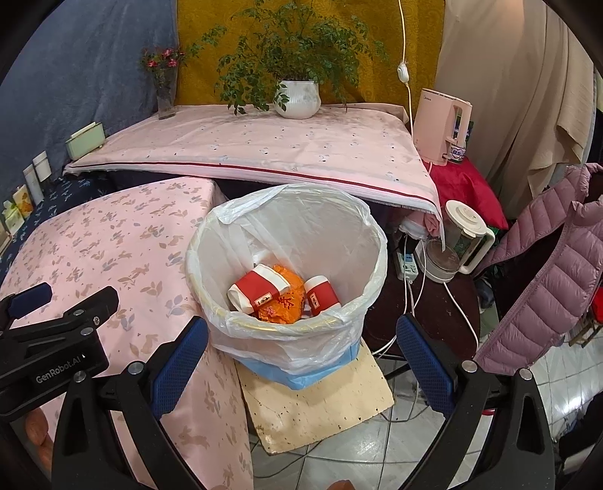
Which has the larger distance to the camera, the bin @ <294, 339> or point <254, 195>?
Point <254, 195>, I'd say.
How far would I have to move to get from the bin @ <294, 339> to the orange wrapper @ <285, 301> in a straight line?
Looks like 7.6 inches.
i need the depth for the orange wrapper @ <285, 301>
The camera is 15.5 inches from the orange wrapper @ <285, 301>.
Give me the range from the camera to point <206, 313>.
Maybe 8.1 inches.
